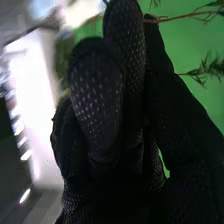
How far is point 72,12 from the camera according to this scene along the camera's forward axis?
0.270m

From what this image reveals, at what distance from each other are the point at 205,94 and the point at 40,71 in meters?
3.236

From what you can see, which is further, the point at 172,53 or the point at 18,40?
the point at 18,40

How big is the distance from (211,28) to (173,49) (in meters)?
0.313

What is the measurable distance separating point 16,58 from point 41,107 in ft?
2.908

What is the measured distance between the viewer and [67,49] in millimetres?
2830

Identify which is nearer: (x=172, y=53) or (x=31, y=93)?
(x=172, y=53)

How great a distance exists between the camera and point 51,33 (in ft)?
9.423

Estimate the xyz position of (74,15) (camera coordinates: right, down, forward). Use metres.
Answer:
(-0.094, -0.131, 0.273)

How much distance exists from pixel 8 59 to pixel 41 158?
1653 mm

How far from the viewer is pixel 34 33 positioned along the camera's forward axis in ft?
8.687

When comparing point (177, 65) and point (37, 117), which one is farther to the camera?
point (37, 117)

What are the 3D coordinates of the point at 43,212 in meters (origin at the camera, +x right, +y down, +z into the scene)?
(-1.765, 1.445, 2.838)

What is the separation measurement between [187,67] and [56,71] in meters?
2.894

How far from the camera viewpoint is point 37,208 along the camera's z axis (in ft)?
9.558

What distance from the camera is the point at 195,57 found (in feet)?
3.518

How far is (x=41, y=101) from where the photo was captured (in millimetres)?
2892

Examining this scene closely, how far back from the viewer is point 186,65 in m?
1.104

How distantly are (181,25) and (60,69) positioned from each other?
2736 mm

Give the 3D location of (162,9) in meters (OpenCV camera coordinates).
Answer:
(0.484, -0.561, 1.098)

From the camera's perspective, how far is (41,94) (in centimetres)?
286.3
